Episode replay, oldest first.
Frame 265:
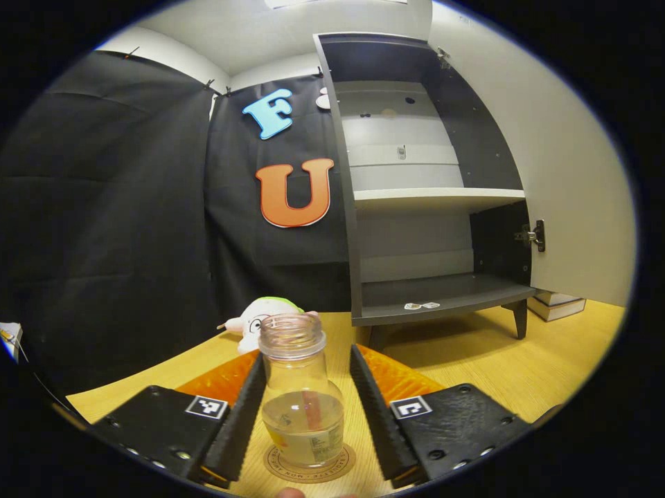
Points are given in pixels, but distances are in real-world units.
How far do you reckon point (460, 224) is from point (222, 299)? 89.3 centimetres
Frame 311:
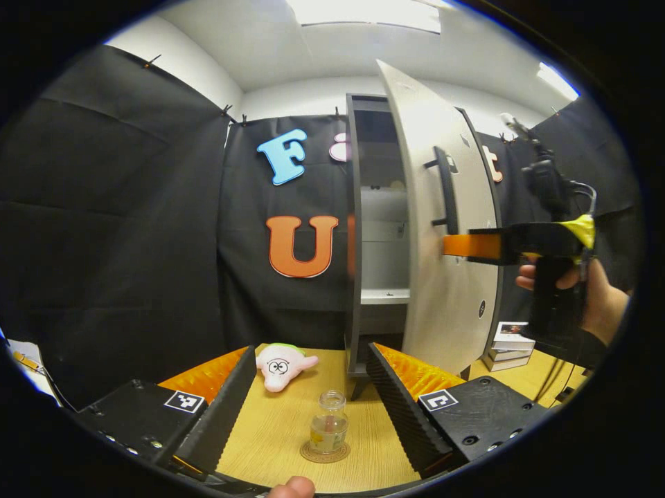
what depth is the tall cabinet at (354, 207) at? 45.2 centimetres
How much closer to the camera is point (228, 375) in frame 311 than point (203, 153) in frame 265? 68.5 centimetres
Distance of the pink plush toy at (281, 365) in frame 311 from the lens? 50.7 centimetres
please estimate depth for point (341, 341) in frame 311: 83.8 centimetres
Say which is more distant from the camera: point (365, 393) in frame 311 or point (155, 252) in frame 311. Point (155, 252) in frame 311
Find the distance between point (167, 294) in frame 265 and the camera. 60.8 centimetres
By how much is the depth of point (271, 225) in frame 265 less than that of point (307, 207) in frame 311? 15.3 centimetres
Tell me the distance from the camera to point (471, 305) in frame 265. 26.8 centimetres
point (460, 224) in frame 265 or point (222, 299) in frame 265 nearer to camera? Point (460, 224) in frame 265
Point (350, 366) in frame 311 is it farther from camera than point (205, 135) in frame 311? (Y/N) N
